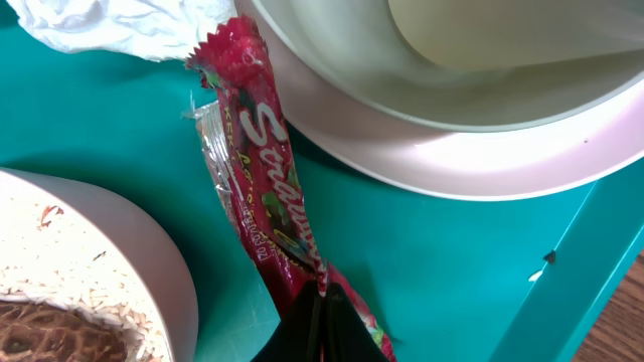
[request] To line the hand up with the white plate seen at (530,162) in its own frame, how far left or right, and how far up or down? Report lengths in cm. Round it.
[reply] Right 7 centimeters, then up 3 centimeters
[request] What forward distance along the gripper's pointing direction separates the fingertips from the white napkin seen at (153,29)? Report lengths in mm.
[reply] 24 millimeters
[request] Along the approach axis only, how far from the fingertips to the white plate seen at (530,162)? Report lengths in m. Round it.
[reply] 0.03 meters
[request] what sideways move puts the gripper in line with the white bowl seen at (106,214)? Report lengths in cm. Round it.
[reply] Left 6 centimeters
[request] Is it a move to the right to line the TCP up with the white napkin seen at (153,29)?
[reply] Nope
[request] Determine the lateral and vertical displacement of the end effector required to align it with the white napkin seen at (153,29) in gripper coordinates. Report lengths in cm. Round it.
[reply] Left 4 centimeters, then up 7 centimeters
